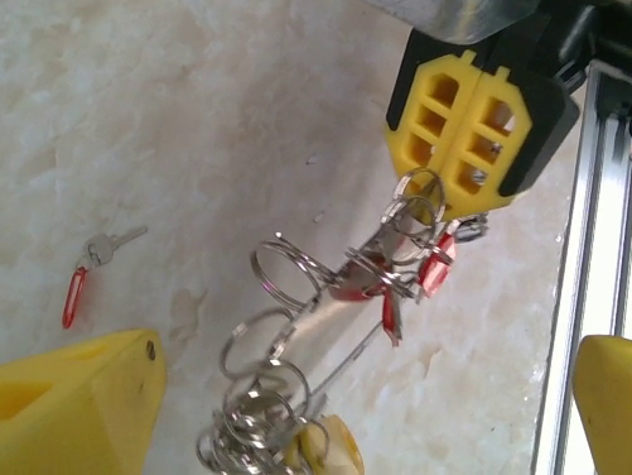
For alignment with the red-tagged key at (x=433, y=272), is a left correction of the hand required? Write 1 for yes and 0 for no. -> 0
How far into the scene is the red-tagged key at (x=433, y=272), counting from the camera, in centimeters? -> Estimated at 17.7 cm.
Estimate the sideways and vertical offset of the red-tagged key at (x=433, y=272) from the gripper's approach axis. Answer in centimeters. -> Shift 2.3 cm right and 3.7 cm down.
